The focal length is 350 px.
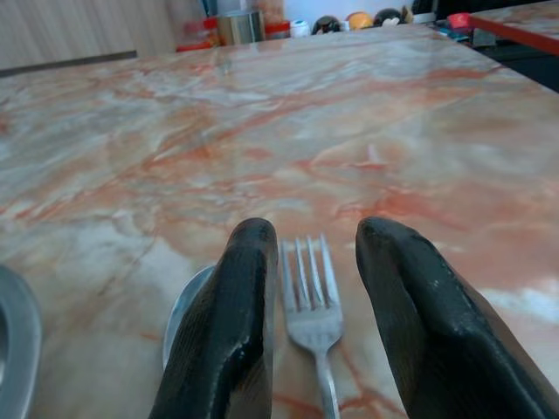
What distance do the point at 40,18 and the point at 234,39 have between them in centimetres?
50.8

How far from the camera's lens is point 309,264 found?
0.176 meters

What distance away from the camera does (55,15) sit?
86.2cm

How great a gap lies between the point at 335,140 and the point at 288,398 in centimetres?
21.6

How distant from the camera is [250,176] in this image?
26.2cm

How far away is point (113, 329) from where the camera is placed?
0.160 metres

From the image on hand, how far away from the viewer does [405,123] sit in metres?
0.306

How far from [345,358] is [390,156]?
0.547ft

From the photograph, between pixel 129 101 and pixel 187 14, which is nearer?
pixel 129 101

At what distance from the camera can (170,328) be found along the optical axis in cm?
14.5

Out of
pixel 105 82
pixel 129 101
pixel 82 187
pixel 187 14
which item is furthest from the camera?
pixel 187 14

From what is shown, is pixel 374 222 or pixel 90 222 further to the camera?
pixel 90 222

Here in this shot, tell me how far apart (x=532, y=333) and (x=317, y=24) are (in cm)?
138.1

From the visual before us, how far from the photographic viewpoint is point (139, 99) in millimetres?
487

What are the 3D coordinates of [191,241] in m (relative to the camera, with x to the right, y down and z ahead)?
(-0.051, 0.020, 0.206)

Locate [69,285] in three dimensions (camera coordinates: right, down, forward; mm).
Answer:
(-112, 42, 189)

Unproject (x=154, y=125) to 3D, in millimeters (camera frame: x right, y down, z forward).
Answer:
(-137, -90, 388)

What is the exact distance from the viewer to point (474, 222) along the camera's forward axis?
18.9 centimetres

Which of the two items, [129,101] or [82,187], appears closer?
[82,187]

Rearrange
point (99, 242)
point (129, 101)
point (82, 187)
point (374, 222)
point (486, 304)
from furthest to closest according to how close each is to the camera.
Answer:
point (129, 101) → point (82, 187) → point (99, 242) → point (374, 222) → point (486, 304)

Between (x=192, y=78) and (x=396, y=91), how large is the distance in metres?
0.315

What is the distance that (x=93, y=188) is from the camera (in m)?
0.278

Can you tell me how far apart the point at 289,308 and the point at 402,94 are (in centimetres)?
29.7
